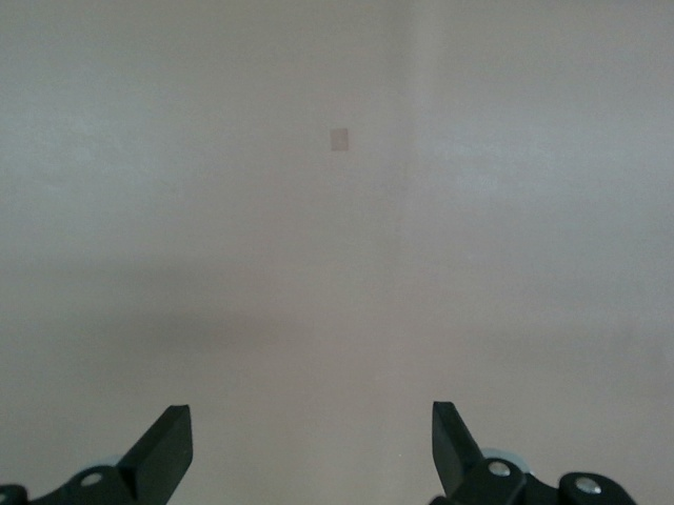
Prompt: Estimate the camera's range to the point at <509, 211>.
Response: 568 millimeters

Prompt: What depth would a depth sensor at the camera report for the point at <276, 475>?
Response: 614 millimeters

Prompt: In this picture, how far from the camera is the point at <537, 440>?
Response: 621 millimeters

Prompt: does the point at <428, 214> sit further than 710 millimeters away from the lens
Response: no

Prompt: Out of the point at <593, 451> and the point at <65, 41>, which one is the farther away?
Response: the point at <593, 451>

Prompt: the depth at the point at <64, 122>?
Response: 528 millimeters

